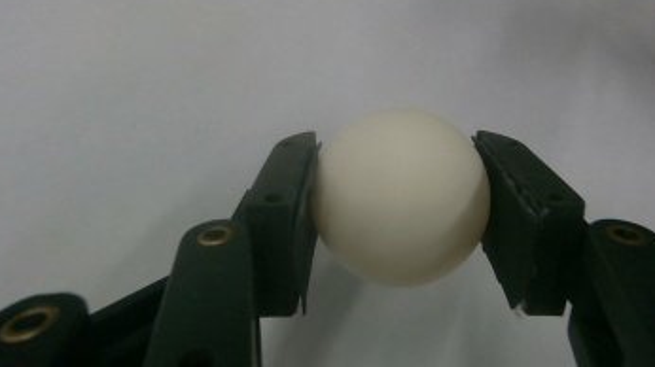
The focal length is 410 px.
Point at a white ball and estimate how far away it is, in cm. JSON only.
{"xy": [402, 184], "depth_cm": 6.9}
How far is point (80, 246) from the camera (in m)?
0.12
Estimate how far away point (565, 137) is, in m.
0.18
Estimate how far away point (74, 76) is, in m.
0.15
